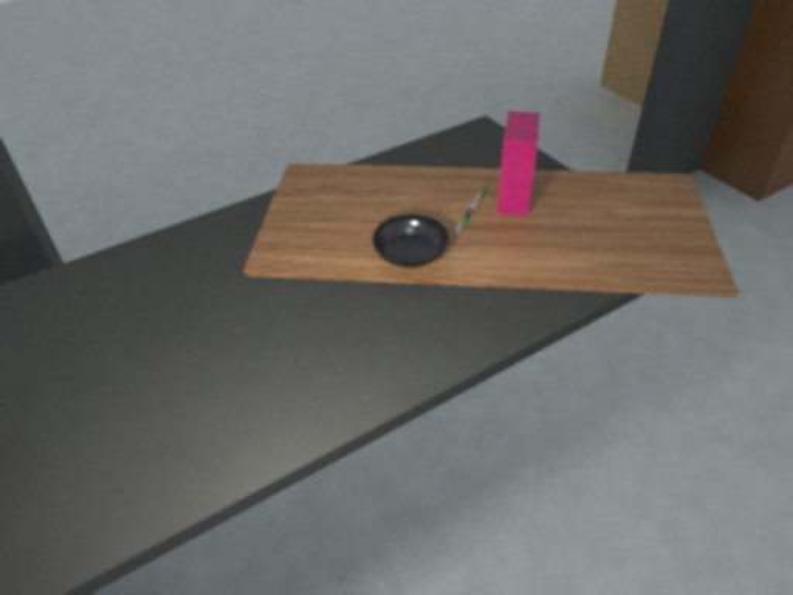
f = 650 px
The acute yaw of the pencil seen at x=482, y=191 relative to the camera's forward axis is 26 deg.
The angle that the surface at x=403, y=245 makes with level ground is 0 deg.
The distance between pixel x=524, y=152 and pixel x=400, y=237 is 8.5 in.
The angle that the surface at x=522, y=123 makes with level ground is 0 deg.
